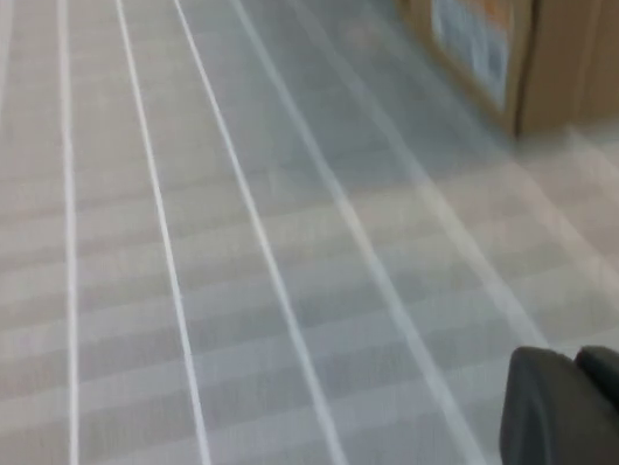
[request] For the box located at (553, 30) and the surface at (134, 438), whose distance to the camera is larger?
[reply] The box located at (553, 30).
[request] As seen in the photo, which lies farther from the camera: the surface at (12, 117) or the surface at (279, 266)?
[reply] The surface at (12, 117).
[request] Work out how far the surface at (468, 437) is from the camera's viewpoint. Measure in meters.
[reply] 0.268 meters.
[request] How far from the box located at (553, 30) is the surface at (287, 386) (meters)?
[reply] 0.232 meters.
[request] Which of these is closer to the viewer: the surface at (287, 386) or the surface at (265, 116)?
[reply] The surface at (287, 386).
